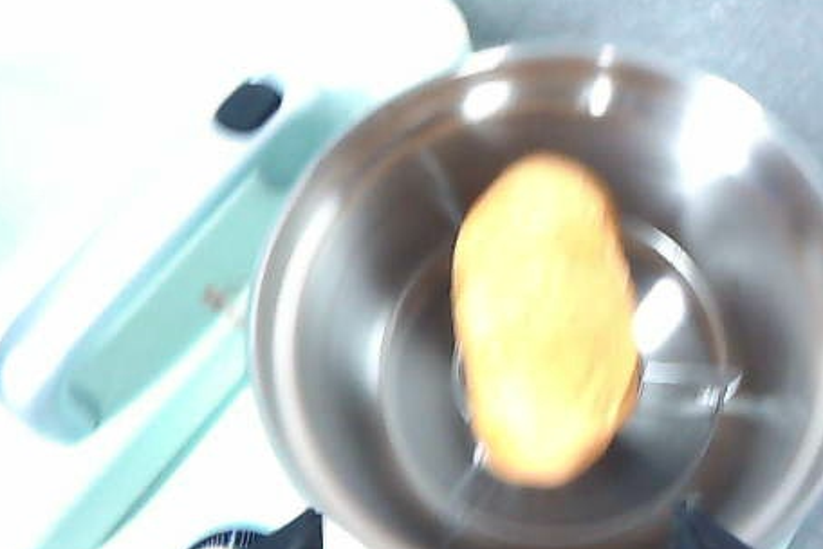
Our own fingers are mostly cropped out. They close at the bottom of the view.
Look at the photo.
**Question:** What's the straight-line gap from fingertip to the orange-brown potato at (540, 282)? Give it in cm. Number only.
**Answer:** 9.7

